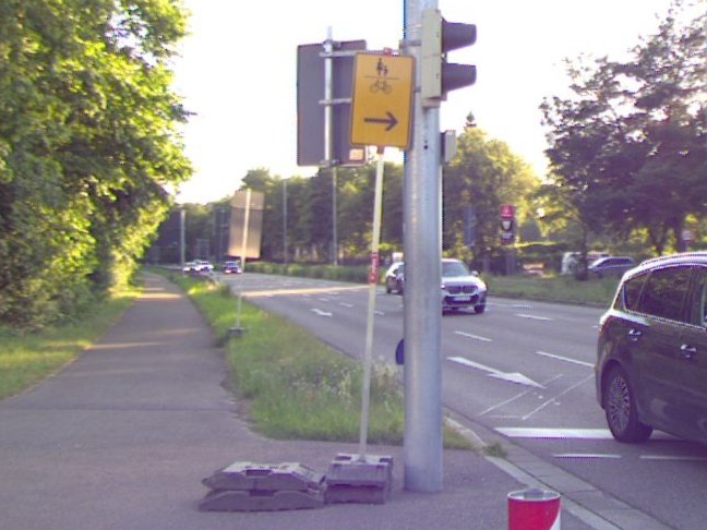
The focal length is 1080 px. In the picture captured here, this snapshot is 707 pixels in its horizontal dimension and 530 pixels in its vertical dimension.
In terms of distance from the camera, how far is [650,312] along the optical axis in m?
9.02

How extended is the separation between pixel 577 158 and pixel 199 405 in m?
46.8

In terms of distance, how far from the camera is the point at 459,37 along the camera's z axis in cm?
734

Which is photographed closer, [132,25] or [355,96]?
[355,96]

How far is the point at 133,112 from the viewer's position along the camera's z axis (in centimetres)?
2653

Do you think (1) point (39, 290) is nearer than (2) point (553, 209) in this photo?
Yes

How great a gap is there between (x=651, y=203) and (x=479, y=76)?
173ft

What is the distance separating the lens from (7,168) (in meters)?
18.8

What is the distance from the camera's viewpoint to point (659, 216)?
52388mm

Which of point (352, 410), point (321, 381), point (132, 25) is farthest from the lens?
point (132, 25)

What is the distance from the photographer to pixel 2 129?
20123 millimetres

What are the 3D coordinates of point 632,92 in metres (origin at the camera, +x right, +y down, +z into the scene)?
(15.01, -8.90, 56.93)

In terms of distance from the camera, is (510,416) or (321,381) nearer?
(510,416)

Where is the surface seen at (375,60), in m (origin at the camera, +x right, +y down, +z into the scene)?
(0.16, -1.35, 7.44)

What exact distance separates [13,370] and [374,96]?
8990 mm

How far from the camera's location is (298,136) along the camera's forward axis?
811 centimetres

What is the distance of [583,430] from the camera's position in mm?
10001

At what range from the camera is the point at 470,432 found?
9.64 meters

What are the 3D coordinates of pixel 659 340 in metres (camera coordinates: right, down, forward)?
(2.51, 0.60, 8.68)

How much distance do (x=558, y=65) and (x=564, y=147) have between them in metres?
5.16

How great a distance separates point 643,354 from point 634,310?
1.67 ft

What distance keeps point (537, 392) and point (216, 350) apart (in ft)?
26.9

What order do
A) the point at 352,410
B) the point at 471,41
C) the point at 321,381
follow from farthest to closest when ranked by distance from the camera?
the point at 321,381, the point at 352,410, the point at 471,41
